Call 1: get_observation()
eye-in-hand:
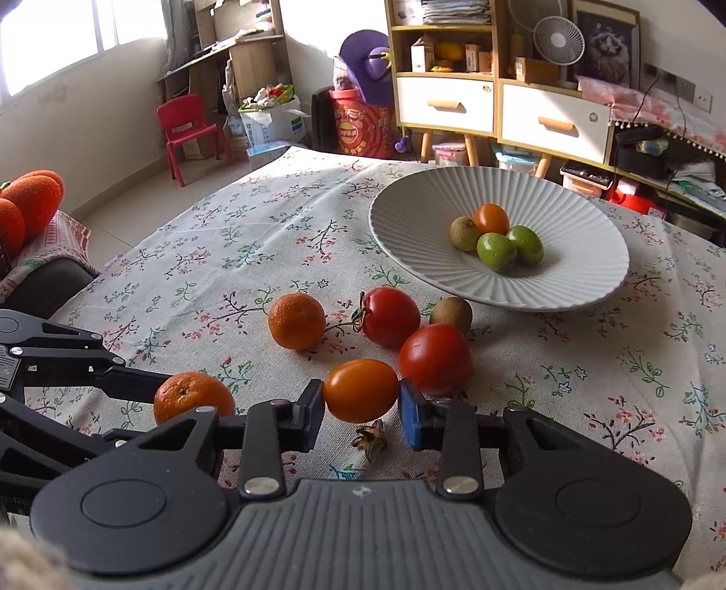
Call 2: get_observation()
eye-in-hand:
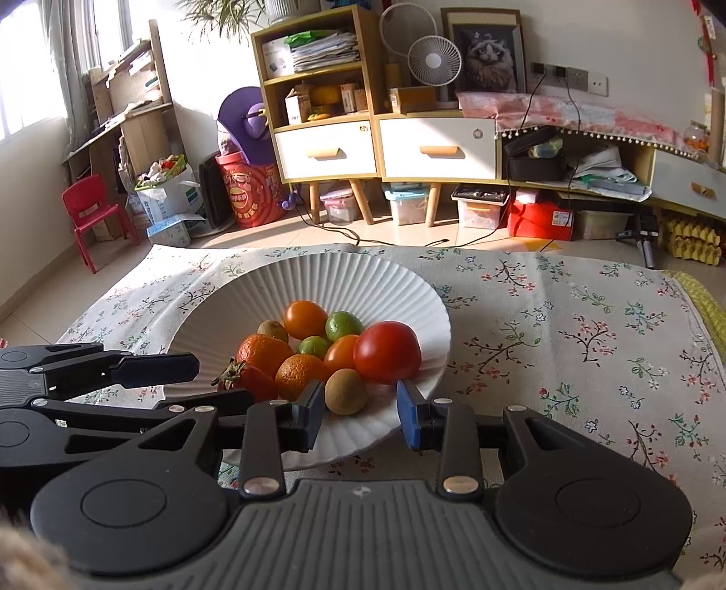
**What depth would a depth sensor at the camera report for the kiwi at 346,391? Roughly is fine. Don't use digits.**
eighteen centimetres

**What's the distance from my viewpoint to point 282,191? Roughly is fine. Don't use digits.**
one hundred thirty-five centimetres

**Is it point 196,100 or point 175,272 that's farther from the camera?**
point 196,100

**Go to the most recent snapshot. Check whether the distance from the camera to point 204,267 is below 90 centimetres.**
yes

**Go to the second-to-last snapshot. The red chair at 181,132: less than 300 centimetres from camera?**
yes

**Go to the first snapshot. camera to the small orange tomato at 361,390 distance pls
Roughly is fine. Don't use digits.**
fourteen centimetres

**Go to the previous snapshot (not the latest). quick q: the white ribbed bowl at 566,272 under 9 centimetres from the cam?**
no

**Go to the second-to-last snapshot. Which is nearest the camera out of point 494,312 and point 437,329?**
point 437,329

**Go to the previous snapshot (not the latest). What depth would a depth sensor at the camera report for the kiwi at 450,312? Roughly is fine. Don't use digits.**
nineteen centimetres

